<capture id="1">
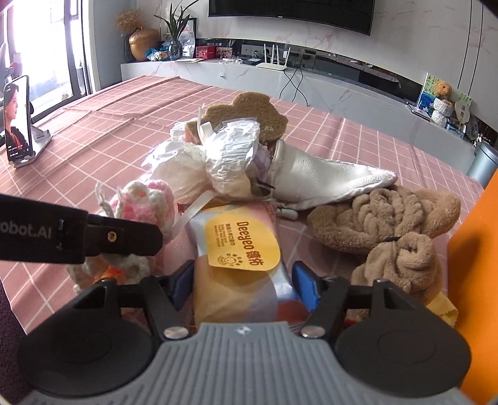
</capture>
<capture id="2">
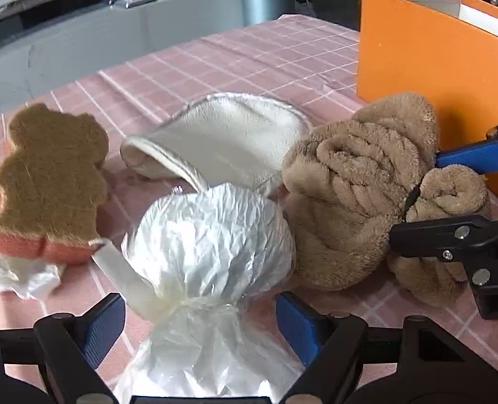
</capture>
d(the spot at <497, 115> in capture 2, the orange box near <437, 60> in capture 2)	6 centimeters
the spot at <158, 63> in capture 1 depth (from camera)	159 centimeters
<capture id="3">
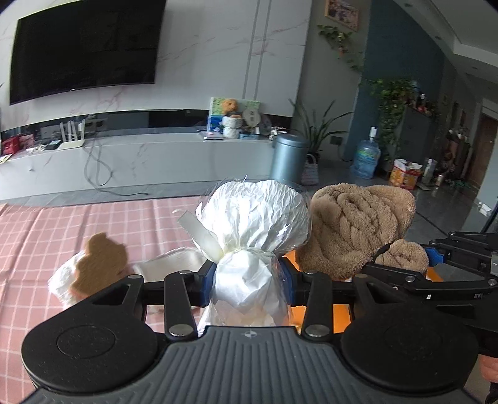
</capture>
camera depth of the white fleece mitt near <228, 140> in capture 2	27 centimeters
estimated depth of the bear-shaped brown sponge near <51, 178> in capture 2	19 centimeters
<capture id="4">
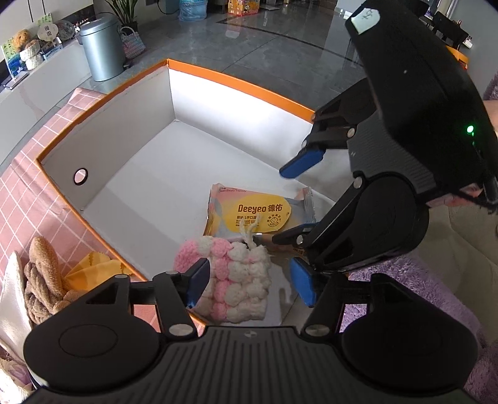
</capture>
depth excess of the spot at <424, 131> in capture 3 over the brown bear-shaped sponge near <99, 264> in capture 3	198 centimeters
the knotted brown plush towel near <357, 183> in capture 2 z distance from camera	17 centimeters
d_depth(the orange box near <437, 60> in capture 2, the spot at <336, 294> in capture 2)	5 centimeters
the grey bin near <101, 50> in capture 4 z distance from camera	87 centimeters
